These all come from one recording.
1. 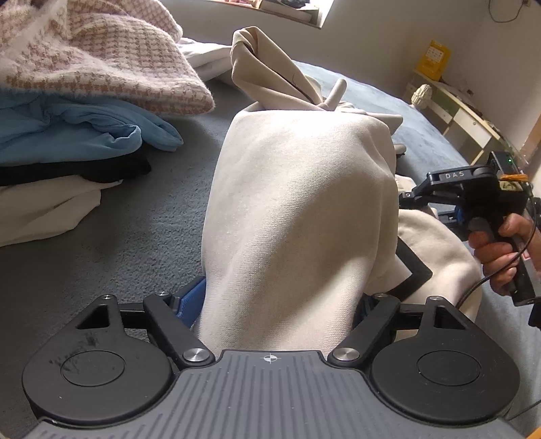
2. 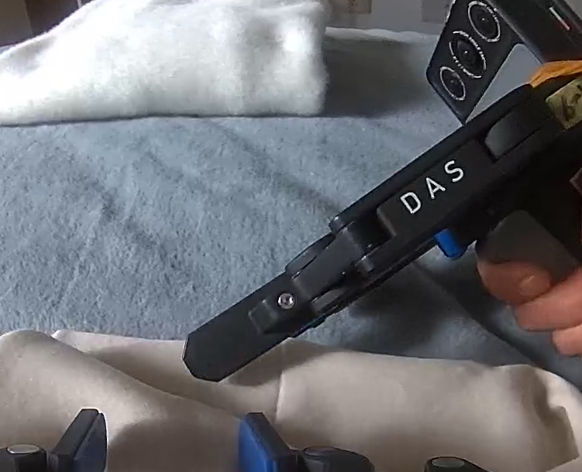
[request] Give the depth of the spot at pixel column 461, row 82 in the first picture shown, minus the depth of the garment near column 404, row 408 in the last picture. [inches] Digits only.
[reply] 43.3
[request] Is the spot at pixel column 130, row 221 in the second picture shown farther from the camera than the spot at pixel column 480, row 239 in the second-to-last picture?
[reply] yes
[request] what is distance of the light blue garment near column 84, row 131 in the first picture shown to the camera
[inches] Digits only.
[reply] 6.1
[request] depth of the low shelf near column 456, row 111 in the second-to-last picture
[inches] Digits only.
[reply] 43.6
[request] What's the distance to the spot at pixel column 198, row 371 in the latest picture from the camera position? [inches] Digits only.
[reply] 7.5
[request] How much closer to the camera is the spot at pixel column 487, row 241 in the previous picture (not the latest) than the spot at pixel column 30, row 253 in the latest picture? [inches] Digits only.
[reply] 3.9
